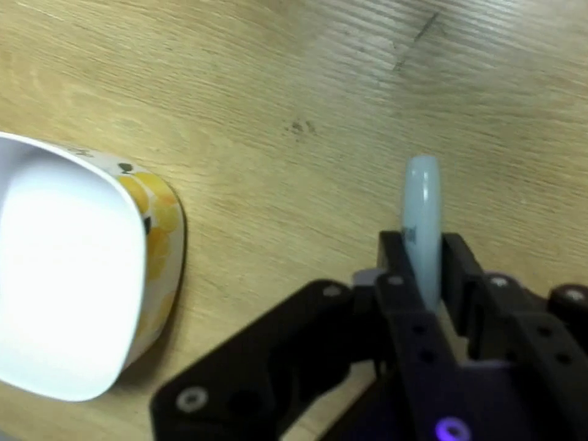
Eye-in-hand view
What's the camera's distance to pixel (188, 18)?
0.325 meters.
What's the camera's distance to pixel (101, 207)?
0.364 meters.
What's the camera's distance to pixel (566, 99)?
0.267 meters.
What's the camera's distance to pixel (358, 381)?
0.335 meters.
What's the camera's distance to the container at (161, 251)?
0.307 meters.
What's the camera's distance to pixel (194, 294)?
0.357 meters.
